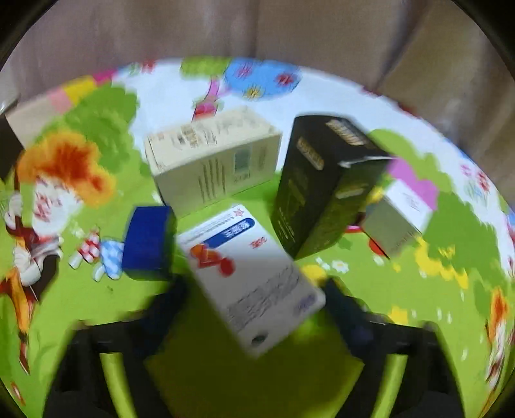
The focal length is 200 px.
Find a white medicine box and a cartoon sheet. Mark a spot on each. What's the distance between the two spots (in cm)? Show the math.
White medicine box: at (251, 277), depth ~ 8.2 cm
Cartoon sheet: at (225, 379), depth ~ 8.4 cm
Gap across the image ~ 6.7 cm
Depth gap = 8.4 - 8.2 = 0.2 cm
Distance = sqrt(gap across the image**2 + depth gap**2) = sqrt(6.7**2 + 0.2**2) = 6.7 cm
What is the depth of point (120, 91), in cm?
17.7
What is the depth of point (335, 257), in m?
0.13
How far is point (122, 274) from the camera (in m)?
0.12
